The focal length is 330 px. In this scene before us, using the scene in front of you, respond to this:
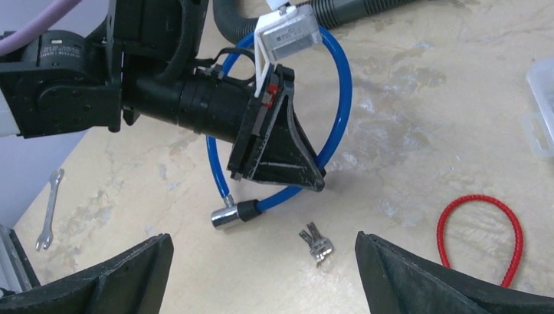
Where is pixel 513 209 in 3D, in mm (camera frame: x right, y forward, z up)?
(203, 287, -45)

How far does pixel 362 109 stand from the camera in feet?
1.33

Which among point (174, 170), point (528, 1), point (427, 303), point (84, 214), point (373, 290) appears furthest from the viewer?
point (84, 214)

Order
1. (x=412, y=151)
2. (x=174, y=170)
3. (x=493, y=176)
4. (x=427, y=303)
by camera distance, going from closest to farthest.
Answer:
1. (x=427, y=303)
2. (x=493, y=176)
3. (x=412, y=151)
4. (x=174, y=170)

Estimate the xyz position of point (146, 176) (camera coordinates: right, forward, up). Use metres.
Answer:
(-0.210, 0.527, -0.032)

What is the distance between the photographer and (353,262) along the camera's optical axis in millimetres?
325

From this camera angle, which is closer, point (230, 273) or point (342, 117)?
point (342, 117)

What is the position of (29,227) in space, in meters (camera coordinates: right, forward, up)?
(-0.473, 0.614, -0.134)

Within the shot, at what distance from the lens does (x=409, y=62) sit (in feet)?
1.34

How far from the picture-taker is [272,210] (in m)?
0.39

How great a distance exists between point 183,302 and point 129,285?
325mm

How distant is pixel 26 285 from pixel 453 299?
0.67 meters

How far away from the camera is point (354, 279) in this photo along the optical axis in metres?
0.32

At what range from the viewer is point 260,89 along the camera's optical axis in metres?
0.26

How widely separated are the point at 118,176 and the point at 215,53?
0.28 m

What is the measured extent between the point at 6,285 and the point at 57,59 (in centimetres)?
54.0

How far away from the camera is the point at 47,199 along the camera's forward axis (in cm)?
63.2

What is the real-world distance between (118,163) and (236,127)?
391 mm

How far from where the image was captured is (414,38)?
0.42 meters

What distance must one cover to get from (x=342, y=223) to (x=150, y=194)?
1.002 ft

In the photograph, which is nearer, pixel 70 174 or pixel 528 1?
pixel 528 1

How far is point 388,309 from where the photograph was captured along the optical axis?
11.0 centimetres

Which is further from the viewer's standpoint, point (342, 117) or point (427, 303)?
point (342, 117)
